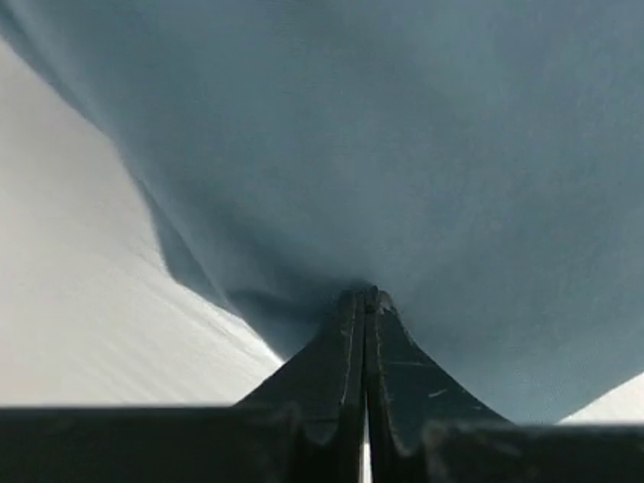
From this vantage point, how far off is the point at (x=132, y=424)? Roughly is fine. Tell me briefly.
I'd estimate 4 centimeters.
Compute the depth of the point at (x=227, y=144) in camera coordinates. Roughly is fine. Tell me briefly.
About 15 centimeters.
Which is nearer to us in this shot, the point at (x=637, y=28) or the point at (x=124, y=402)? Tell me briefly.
The point at (x=637, y=28).
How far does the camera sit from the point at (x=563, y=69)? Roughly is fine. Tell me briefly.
About 14 centimeters from the camera.
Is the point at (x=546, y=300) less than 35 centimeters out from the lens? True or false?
true
